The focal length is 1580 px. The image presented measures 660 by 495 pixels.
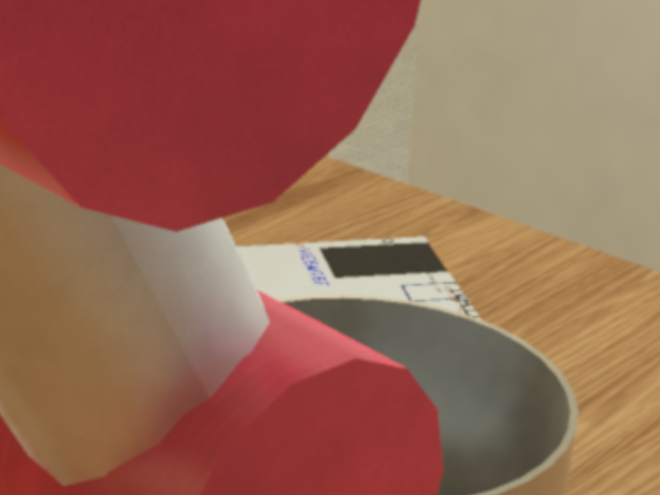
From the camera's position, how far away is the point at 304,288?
92.7 cm

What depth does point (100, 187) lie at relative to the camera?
0.228 meters

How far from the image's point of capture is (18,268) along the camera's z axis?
0.315 metres

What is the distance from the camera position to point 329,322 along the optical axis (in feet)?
2.323

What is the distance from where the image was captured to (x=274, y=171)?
253 millimetres

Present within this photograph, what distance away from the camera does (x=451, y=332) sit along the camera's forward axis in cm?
69.8

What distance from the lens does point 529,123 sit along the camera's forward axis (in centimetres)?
132.2
